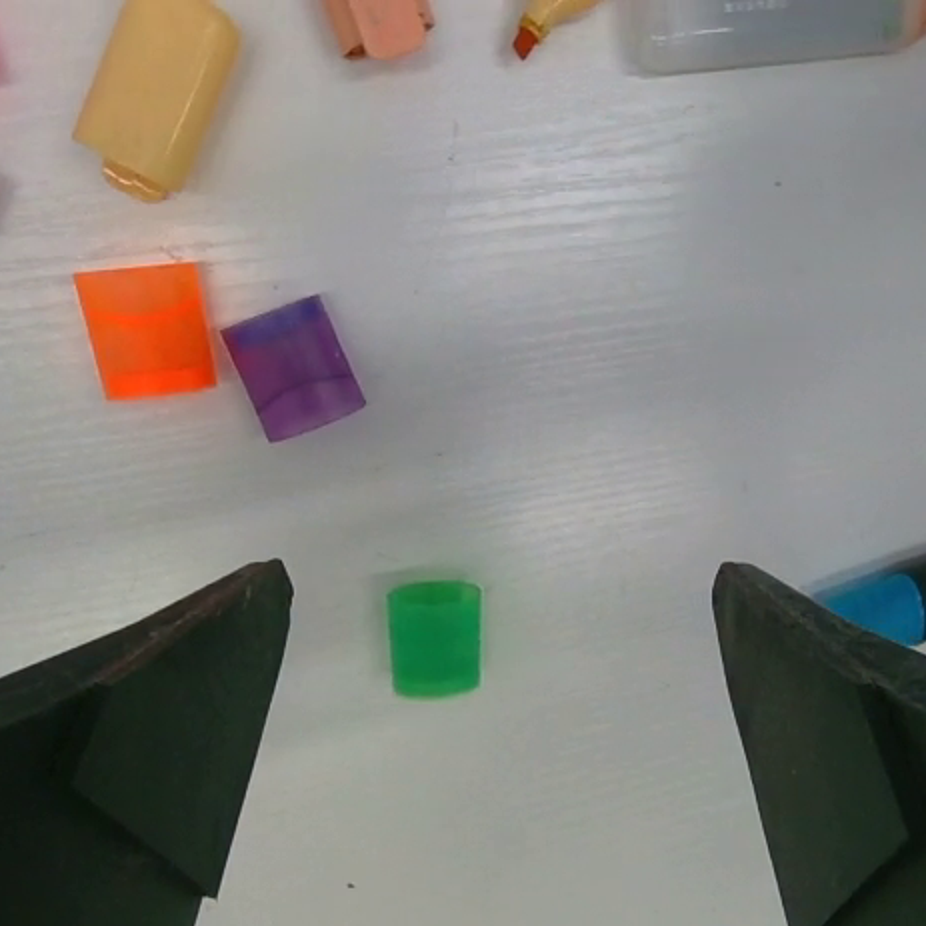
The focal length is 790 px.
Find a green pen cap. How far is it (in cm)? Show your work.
Position in the image: (435, 619)
Edges: (435, 583), (435, 697)
Size in pixels = 697 - 583 = 114 px
Physical size ~ 3.3 cm
Depth = focal length * physical size / size in pixels = 790 * 3.3 / 114 = 22.9 cm
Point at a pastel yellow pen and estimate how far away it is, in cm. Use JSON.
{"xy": [533, 35], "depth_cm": 18.9}
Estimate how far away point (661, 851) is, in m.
0.28
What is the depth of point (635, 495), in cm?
23.9
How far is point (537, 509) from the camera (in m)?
0.23
